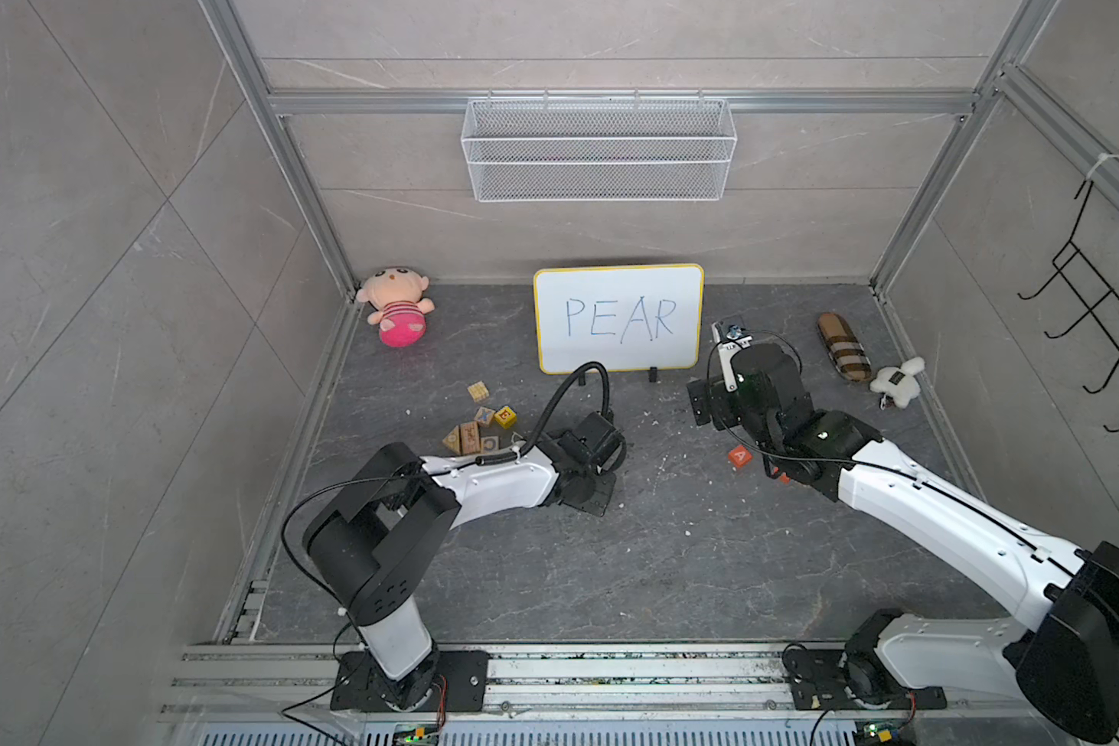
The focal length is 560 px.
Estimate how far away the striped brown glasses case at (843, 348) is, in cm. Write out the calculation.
Real size ≈ 16.7 cm
Edge pixels: (822, 313), (864, 384)
Size in pixels = √((864 − 822)² + (384 − 313)²) = 82 px
Depth = focal length × real size / size in pixels = 560 × 16.7 / 82 = 114.0 cm
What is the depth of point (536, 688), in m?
0.756
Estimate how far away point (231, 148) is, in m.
0.866
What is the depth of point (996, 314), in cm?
95.4
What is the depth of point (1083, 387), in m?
0.725
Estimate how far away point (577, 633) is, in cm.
79.7
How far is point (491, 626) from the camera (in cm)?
80.0
